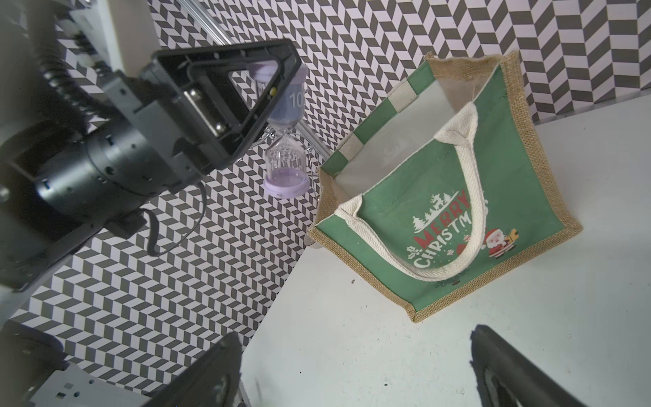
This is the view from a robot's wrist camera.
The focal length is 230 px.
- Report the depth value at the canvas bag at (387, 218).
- 24.2cm
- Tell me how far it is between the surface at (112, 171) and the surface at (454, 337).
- 40.6cm
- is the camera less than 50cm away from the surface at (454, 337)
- yes
